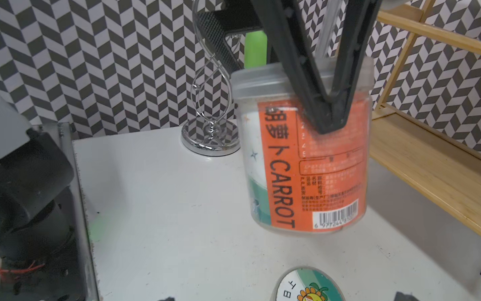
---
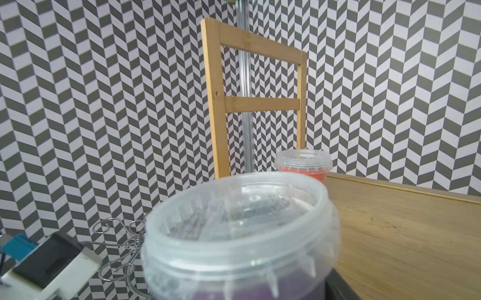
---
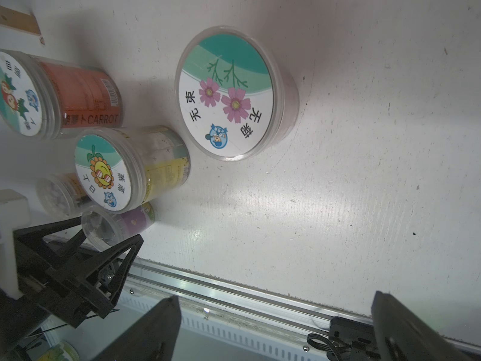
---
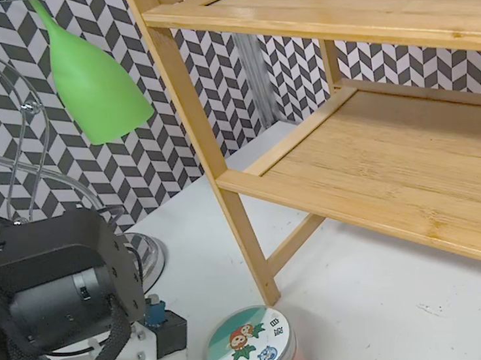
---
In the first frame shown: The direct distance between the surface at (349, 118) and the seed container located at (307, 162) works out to 1 in.
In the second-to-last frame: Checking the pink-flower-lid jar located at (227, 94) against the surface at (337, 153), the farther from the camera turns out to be the surface at (337, 153).
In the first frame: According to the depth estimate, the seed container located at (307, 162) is 4 in from the camera.
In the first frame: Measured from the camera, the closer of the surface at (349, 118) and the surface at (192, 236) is the surface at (349, 118).
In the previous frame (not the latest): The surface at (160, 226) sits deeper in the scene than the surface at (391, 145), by 6 in.
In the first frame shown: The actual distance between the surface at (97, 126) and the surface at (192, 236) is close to 14 in.
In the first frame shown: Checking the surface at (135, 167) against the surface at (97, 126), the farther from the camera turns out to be the surface at (97, 126).
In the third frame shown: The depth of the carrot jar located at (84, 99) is 10 in.
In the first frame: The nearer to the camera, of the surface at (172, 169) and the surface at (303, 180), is the surface at (303, 180).
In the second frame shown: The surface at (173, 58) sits 23 in from the camera.
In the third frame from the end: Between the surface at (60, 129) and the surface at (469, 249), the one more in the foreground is the surface at (469, 249).
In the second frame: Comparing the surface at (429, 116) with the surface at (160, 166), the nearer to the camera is the surface at (429, 116).
